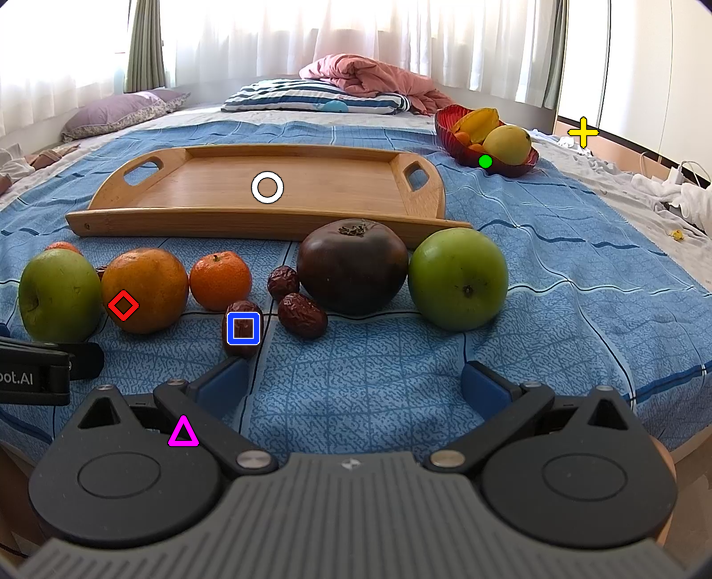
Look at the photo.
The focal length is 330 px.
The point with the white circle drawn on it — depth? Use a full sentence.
Seen from the camera, the point with the white circle drawn on it lies at a depth of 33.8 cm.
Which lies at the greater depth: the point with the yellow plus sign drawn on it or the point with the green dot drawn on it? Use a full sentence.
Of the two, the point with the yellow plus sign drawn on it and the point with the green dot drawn on it, the farther is the point with the yellow plus sign drawn on it.
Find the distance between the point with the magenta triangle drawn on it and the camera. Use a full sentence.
The camera sees the point with the magenta triangle drawn on it at a depth of 6.6 cm.
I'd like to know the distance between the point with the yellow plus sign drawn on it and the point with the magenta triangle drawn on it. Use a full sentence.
Between the point with the yellow plus sign drawn on it and the point with the magenta triangle drawn on it, the distance is 173.4 cm.
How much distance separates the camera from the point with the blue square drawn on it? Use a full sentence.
In camera coordinates, the point with the blue square drawn on it has a depth of 15.3 cm.
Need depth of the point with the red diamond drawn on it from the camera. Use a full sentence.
From the look of it, the point with the red diamond drawn on it is 14.0 cm from the camera.
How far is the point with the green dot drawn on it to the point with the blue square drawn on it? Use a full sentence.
The real-world distance between the point with the green dot drawn on it and the point with the blue square drawn on it is approximately 50.9 cm.
